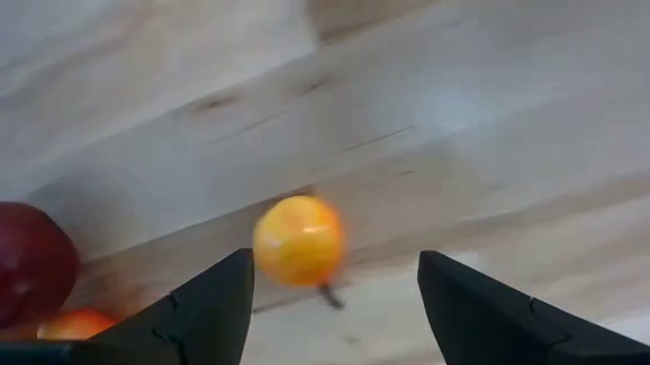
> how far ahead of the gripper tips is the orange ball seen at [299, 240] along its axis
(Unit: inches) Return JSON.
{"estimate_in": 0.5}
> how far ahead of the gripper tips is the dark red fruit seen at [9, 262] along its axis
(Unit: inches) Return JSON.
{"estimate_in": 0.3}
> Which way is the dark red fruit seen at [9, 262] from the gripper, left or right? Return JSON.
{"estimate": "left"}
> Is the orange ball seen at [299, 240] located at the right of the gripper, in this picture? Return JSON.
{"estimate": false}
